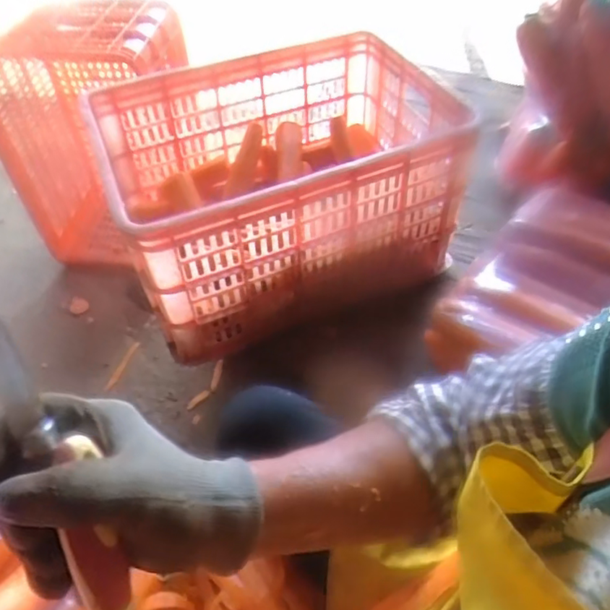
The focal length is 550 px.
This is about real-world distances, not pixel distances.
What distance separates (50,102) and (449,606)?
1.185 m

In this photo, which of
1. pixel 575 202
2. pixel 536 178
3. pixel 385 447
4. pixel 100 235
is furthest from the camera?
pixel 100 235

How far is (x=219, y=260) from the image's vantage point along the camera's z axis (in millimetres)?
706

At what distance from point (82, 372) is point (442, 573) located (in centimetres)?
88.4

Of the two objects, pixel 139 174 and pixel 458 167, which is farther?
pixel 139 174

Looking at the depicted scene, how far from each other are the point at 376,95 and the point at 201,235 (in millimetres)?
508

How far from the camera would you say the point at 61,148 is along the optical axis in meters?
1.184

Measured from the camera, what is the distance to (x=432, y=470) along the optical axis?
1.107 ft

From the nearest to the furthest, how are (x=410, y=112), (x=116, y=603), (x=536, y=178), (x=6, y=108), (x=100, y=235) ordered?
(x=116, y=603) < (x=410, y=112) < (x=536, y=178) < (x=6, y=108) < (x=100, y=235)

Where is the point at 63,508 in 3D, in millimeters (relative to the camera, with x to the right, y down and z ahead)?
(-97, 82, 222)

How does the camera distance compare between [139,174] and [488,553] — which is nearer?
[488,553]

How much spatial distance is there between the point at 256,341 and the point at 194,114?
381 millimetres

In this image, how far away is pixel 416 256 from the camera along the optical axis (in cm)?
86.5

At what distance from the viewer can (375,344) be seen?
3.097 ft

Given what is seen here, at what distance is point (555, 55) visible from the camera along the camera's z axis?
28.85 inches

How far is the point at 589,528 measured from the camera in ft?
0.788

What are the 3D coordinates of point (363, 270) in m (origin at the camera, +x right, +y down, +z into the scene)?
(0.089, -0.052, 0.834)

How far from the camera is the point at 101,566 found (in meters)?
0.240

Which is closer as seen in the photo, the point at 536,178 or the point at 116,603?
the point at 116,603

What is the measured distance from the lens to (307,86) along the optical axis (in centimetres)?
93.6

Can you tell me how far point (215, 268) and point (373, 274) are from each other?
26.0 centimetres

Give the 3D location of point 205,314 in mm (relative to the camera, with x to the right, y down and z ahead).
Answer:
(-139, 14, 769)

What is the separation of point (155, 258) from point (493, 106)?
30.24 inches
